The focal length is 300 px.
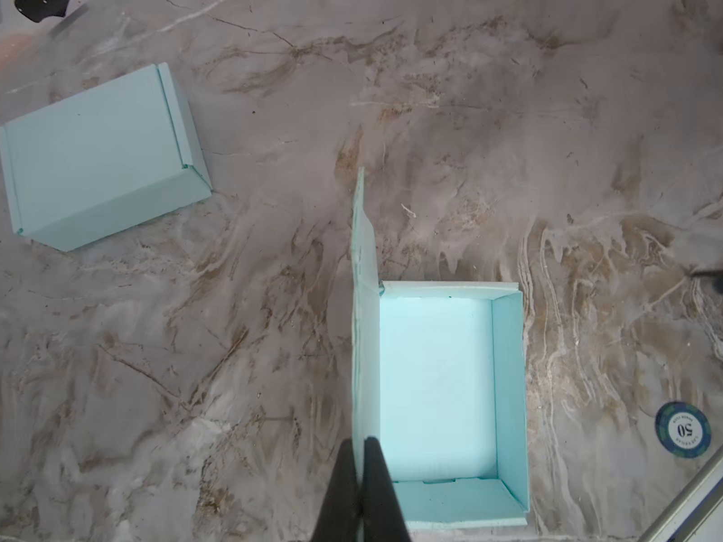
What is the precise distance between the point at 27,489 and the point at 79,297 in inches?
6.29

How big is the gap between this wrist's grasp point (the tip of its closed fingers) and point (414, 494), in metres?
0.18

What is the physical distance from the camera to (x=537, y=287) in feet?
0.89

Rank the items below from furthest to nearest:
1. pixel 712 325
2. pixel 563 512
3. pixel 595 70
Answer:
pixel 595 70 > pixel 712 325 > pixel 563 512

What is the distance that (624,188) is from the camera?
0.28 meters

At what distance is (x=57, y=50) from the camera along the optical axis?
334 millimetres

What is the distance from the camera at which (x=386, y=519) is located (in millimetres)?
62

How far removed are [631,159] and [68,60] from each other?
1.881 feet

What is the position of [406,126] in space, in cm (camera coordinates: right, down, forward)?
(4.3, -13.0, 30.3)

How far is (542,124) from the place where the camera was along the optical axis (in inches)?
11.73

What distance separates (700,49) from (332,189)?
1.225 feet

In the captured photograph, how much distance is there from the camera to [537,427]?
0.824 feet

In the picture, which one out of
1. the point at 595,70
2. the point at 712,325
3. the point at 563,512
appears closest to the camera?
the point at 563,512

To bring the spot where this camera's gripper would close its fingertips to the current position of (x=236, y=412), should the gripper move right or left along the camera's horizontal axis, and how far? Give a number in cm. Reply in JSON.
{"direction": "left", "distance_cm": 10.8}

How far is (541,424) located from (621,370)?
0.08 meters

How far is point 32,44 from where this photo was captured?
0.35 metres

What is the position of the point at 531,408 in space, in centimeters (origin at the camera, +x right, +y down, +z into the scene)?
(14.3, 10.8, 25.4)

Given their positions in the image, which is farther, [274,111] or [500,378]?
[274,111]

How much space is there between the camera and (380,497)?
6.8cm

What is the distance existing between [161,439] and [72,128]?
0.26 m

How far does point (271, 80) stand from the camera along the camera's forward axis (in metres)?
0.32

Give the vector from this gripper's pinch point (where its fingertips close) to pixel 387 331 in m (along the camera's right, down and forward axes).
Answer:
(0.024, -0.006, 0.166)

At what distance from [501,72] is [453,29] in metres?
0.06

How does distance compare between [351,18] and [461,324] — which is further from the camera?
[351,18]

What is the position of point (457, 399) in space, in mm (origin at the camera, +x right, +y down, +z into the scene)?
(80, 101, 252)

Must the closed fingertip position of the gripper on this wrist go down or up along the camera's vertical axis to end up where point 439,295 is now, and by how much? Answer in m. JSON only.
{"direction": "up", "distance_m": 0.035}

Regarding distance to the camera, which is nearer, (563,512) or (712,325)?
(563,512)
